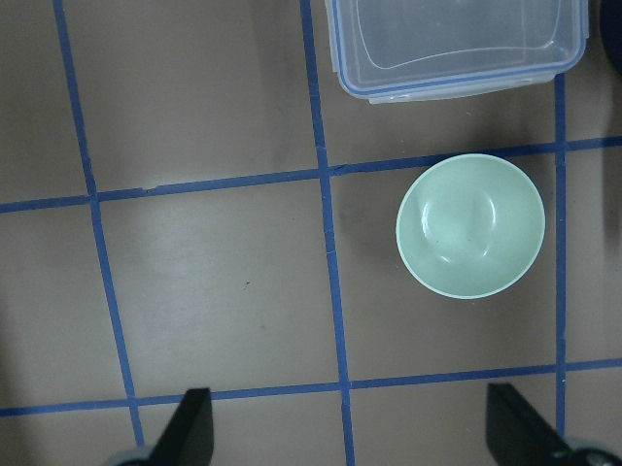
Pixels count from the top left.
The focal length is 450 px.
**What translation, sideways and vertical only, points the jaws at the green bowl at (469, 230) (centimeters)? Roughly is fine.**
Right 15 cm / up 3 cm.

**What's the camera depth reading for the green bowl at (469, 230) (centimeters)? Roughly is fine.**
Approximately 46 cm.

